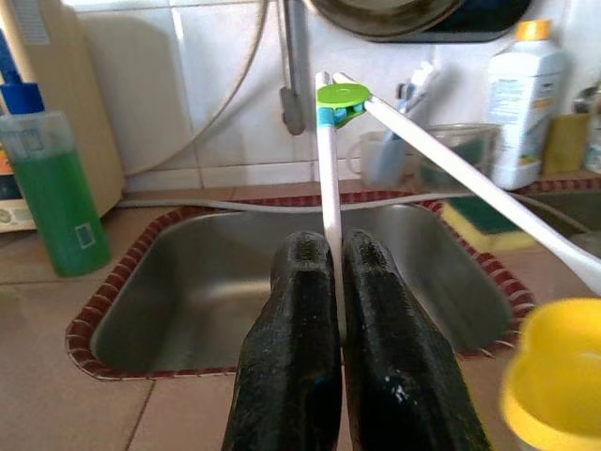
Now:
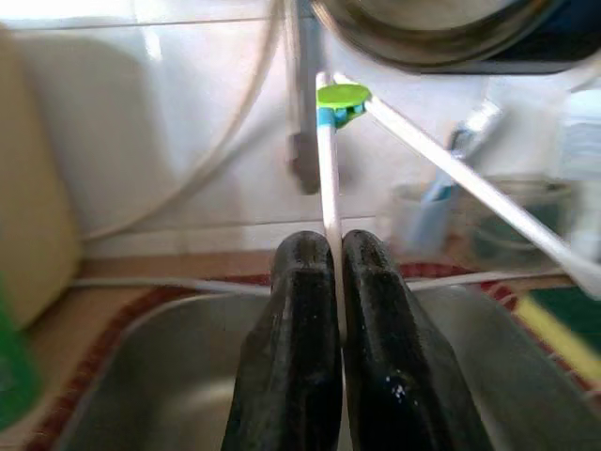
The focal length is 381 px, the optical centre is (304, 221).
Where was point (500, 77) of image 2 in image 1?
[444, 45]
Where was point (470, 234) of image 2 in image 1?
[417, 165]
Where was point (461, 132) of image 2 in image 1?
[404, 85]
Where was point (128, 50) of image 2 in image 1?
[160, 26]
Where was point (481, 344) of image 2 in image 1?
[423, 247]
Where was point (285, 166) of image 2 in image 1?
[278, 117]
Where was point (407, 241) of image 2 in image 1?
[373, 174]
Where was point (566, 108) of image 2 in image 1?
[491, 68]
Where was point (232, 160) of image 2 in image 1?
[238, 111]
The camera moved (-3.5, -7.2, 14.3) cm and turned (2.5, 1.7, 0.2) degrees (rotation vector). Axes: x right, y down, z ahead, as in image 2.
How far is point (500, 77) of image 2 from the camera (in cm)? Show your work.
Same point in image 1: (444, 45)
Lens distortion: small
Without the rotation = (444, 45) rotated by (-2.5, -1.7, -0.2) degrees = (428, 66)
Shift in x = 428 − 500 = -72 px
Pixels from centre = 428 − 304 = 124 px
Depth = (focal length × move right − pixels from centre × move ahead) / shift = (381 × (-3.5) − 124 × 14.3) / (-72) = (-1333.5 − 1773.2) / (-72) = -3106.7 / (-72) = 43.1 cm
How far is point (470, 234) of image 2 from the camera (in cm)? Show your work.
Same point in image 1: (417, 165)
Lens distortion: small
Without the rotation = (417, 165) rotated by (-2.5, -1.7, -0.2) degrees = (404, 182)
Shift in x = 404 − 470 = -66 px
Pixels from centre = 404 − 304 = 100 px
Depth = (focal length × move right − pixels from centre × move ahead) / shift = (381 × (-3.5) − 100 × 14.3) / (-66) = (-1333.5 − 1430) / (-66) = -2763.5 / (-66) = 41.9 cm
